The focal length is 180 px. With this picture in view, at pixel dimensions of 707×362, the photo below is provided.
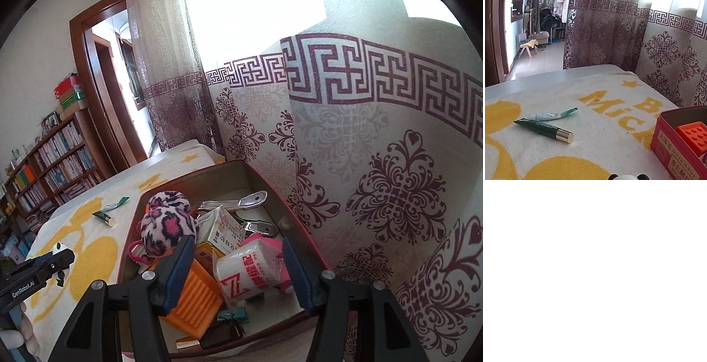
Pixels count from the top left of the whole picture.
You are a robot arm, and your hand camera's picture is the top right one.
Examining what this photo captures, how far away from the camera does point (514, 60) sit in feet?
9.864

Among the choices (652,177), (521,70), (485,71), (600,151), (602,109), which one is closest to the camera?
(652,177)

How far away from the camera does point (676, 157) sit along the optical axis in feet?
0.630

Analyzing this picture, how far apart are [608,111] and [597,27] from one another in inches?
15.04

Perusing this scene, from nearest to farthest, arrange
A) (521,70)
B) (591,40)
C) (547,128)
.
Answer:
1. (547,128)
2. (591,40)
3. (521,70)

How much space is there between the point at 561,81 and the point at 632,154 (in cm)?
33.1

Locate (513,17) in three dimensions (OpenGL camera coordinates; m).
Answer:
(-1.535, 1.447, -2.849)

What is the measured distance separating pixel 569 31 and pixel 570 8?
0.100 metres

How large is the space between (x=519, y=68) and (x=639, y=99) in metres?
2.831

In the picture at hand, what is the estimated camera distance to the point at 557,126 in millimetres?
308

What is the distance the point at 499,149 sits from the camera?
25.5 cm

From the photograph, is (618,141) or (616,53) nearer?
(618,141)

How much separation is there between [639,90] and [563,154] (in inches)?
10.85

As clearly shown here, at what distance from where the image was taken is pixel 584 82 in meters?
0.488

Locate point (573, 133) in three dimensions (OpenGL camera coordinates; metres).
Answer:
(-0.037, -0.068, -0.275)

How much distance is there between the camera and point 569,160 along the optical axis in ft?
0.770

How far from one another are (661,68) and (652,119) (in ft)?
1.212

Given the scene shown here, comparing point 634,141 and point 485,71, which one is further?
point 485,71

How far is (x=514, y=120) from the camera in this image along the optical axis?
33.2 cm

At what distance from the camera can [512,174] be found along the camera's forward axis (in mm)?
210

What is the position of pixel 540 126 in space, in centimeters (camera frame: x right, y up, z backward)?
(-9.4, -5.7, -28.5)

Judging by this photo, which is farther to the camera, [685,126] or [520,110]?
[520,110]

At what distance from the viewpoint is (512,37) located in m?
2.937
